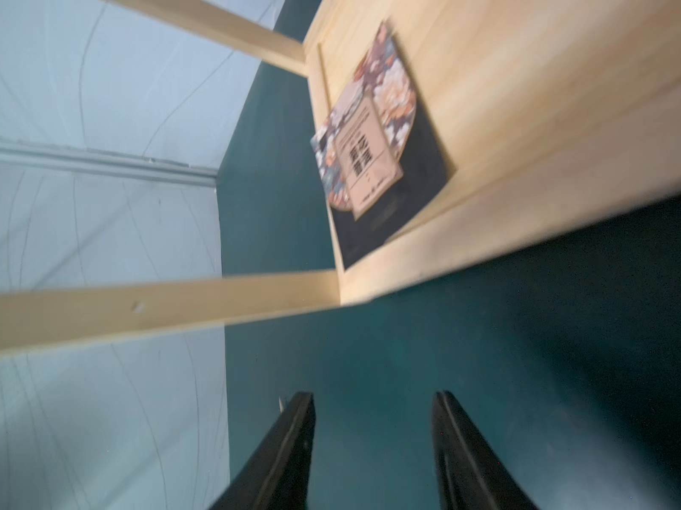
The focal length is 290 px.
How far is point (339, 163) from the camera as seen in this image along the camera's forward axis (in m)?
0.167

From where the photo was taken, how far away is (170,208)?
0.610 meters

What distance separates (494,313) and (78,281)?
2.145 ft

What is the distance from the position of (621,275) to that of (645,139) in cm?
4.0

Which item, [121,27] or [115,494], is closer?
[121,27]

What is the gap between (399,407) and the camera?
0.158 meters

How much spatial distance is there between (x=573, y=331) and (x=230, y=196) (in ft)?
1.769

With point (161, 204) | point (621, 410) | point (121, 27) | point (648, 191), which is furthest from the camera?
point (161, 204)

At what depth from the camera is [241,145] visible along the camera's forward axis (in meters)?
0.464

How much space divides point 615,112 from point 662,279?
1.77 inches

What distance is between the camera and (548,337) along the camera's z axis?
0.311 ft

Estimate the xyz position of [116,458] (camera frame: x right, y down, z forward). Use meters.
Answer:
(-0.356, 0.305, 0.503)

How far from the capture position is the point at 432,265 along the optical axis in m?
0.109

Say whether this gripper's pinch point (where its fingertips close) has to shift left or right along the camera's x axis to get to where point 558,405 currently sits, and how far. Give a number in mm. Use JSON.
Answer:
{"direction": "right", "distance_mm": 65}

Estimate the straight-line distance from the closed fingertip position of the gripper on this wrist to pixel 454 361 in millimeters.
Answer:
54

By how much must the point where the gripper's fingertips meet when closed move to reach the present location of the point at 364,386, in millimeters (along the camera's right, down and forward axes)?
(7, 30, 89)

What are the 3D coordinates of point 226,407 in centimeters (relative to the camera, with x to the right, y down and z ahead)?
(-21.6, 27.4, 58.1)

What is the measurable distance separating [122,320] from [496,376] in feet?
0.476

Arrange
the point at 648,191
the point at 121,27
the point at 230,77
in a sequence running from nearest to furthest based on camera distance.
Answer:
1. the point at 648,191
2. the point at 121,27
3. the point at 230,77

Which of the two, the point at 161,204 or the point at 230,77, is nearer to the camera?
the point at 230,77

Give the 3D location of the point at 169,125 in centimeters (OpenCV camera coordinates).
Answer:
(-29.1, -20.8, 51.5)

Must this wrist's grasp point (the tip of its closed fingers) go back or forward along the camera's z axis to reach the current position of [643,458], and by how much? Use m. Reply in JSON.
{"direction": "back", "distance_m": 0.021}

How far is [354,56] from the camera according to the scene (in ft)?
0.527

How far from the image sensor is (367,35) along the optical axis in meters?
0.151

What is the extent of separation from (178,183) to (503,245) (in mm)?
680

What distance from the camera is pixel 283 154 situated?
0.311m

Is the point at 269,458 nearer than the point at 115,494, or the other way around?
the point at 269,458
